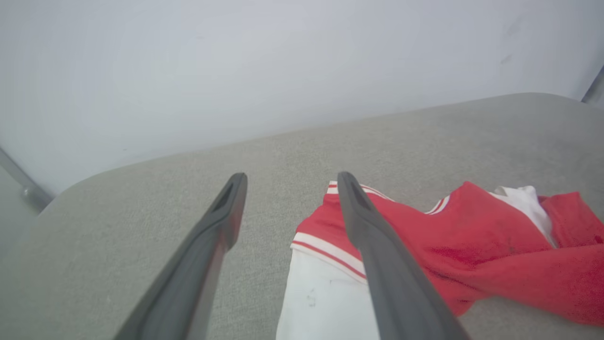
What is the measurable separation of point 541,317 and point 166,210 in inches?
15.59

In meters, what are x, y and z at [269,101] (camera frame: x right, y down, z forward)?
(-0.079, -0.155, 0.588)

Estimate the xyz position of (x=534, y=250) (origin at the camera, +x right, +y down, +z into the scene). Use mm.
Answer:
(186, 70, 174)

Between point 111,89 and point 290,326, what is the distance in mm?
587

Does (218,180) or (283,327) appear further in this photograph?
(218,180)

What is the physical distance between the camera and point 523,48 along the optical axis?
2.175ft

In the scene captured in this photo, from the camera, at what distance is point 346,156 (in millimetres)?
355

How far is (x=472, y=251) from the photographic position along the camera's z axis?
180mm

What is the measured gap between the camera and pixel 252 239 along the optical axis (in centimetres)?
25.0

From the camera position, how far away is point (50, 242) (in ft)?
0.918

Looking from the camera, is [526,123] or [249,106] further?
[249,106]

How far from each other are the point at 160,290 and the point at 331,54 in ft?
1.922

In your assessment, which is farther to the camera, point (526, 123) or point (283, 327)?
point (526, 123)

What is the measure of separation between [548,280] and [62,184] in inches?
36.56

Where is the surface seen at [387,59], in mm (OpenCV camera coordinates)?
(223, -266, 590)

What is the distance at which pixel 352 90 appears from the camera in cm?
61.9

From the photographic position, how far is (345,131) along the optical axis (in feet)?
1.414

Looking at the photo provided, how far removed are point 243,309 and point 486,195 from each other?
255 mm

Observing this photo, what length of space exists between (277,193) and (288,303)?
0.436 ft

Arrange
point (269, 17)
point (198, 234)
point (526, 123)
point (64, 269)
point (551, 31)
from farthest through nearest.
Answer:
point (551, 31) → point (269, 17) → point (526, 123) → point (64, 269) → point (198, 234)

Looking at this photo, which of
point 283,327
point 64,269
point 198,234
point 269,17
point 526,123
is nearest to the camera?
point 198,234

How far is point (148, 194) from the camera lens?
0.331 meters

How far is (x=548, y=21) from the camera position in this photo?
0.627m
